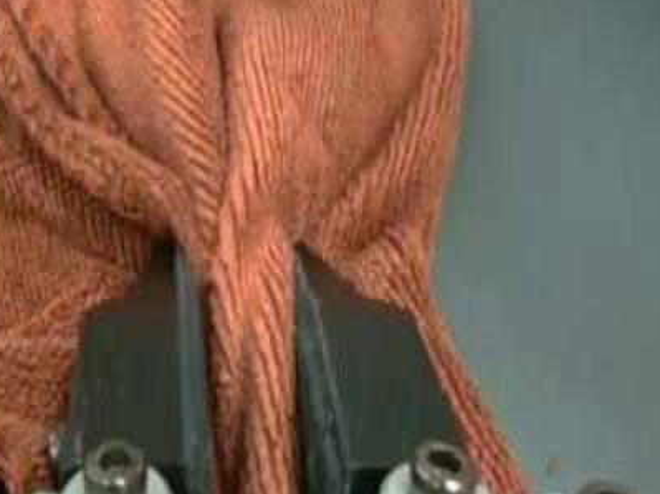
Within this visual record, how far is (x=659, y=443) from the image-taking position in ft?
0.44

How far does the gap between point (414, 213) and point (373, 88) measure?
18mm

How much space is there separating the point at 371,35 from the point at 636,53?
61 millimetres

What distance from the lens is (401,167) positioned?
14.3 centimetres

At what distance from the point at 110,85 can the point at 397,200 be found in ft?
0.17

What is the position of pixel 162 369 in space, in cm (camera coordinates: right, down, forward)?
(-2.1, 1.2, 9.9)

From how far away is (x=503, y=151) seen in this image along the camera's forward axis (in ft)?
0.53

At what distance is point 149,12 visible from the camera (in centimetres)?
13.1

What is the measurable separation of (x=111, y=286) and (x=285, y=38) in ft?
0.14

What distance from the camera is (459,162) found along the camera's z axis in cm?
15.8

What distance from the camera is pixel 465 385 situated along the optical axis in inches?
5.20

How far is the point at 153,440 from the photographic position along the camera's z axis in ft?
0.29

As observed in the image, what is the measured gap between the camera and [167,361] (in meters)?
0.10

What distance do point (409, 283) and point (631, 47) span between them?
70 mm

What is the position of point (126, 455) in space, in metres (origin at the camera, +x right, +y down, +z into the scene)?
(-0.022, 0.017, 0.085)

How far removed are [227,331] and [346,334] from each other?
0.02 meters

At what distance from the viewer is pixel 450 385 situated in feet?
0.43

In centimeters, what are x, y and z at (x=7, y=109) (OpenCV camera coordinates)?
(-5.7, -1.8, 13.5)
